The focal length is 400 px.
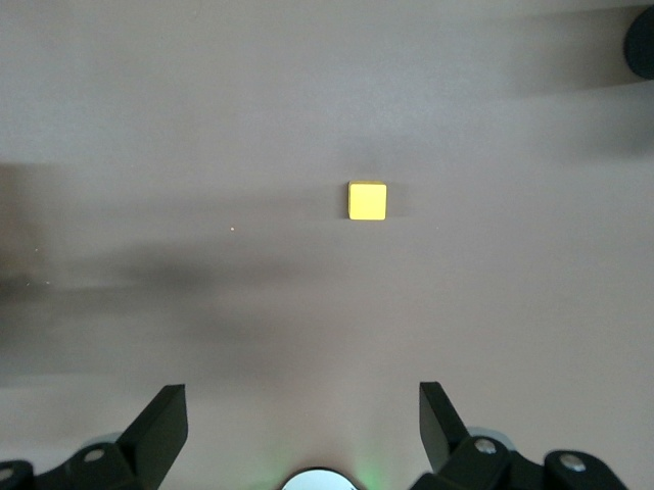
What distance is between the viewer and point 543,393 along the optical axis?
67.8 centimetres

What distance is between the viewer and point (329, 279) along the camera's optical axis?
0.628m

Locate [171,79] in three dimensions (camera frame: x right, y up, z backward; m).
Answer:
(-0.223, 0.237, -0.554)

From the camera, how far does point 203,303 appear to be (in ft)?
2.094

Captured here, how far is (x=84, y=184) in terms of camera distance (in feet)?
1.938

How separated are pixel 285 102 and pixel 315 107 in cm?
4.3

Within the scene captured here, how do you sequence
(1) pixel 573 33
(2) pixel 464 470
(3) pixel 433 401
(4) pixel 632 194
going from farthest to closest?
(4) pixel 632 194 > (1) pixel 573 33 > (3) pixel 433 401 > (2) pixel 464 470

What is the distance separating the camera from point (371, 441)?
703 mm

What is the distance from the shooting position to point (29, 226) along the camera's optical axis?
606 mm

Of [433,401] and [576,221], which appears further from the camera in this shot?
[576,221]

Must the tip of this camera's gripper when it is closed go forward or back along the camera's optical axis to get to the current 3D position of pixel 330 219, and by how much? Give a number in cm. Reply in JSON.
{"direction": "forward", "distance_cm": 44.0}

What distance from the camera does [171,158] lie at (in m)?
0.581

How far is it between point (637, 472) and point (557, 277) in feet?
1.391

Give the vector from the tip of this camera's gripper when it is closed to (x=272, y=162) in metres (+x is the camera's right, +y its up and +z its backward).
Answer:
(-0.073, 0.183, -0.420)

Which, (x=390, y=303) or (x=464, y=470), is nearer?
(x=464, y=470)

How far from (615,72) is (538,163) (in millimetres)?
157

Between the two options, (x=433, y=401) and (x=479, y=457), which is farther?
(x=433, y=401)

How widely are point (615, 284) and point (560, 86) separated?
1.065ft

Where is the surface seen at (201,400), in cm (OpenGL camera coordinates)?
(-22.2, -26.8, -68.3)

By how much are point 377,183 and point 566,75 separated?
0.997 ft

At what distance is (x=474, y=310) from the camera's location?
0.640 meters

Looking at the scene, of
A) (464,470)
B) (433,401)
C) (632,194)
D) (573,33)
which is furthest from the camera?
(632,194)

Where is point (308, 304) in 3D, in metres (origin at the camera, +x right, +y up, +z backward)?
(-0.034, -0.094, -0.638)

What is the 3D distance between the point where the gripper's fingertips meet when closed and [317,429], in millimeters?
595

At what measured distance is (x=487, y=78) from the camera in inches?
21.78

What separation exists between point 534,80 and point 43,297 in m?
0.824

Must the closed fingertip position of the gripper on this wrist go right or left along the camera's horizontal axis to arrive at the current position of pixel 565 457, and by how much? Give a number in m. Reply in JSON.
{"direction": "right", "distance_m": 0.068}
